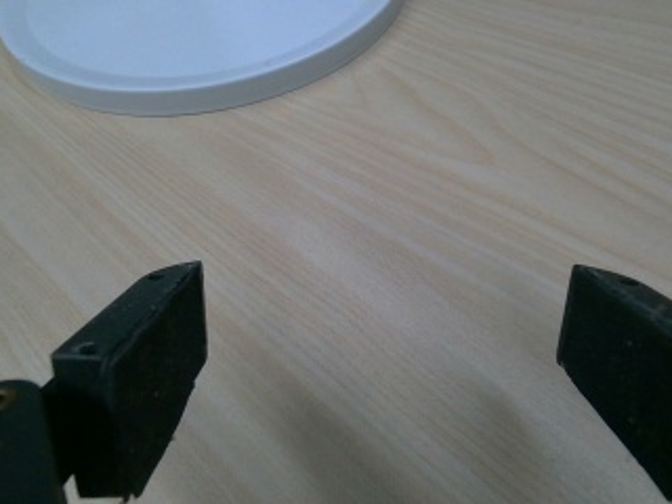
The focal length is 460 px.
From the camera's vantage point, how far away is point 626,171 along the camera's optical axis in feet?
0.526

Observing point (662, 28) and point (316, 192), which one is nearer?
point (316, 192)

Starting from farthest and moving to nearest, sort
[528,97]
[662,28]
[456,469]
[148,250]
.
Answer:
[662,28]
[528,97]
[148,250]
[456,469]

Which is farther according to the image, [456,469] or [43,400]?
[456,469]

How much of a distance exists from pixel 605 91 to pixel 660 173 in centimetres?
4.6

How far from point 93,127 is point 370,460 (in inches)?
6.64

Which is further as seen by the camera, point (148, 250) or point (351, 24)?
point (351, 24)

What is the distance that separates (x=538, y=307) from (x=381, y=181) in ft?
0.220

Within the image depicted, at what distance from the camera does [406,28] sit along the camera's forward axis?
0.708 ft

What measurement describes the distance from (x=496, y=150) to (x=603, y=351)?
109 millimetres

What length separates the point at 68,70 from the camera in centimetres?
19.4

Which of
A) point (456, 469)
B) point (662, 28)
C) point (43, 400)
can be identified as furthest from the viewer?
point (662, 28)

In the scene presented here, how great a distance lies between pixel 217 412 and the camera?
122mm

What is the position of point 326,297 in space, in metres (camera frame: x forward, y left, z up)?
(0.139, 0.003, -0.014)

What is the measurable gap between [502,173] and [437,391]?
0.276ft

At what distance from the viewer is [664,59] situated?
193 mm

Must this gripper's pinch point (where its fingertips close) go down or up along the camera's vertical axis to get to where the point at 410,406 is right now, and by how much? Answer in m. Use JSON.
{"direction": "down", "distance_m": 0.034}

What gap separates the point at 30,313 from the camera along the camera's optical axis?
0.464ft

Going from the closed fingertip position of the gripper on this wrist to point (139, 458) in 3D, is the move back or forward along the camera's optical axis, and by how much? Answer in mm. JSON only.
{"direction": "back", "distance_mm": 44}

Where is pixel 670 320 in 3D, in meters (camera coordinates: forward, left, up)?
(0.066, -0.049, -0.010)

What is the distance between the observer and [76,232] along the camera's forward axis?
158mm

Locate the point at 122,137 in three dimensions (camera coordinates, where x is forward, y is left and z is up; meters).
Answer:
(0.184, 0.086, 0.046)

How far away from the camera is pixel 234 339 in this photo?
0.133 metres

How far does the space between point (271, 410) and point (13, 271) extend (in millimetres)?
101

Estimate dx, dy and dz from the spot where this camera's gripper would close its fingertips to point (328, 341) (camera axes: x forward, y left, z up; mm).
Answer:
(19, 11, -19)

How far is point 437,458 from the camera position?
0.370 ft

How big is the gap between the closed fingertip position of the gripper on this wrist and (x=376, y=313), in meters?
0.026
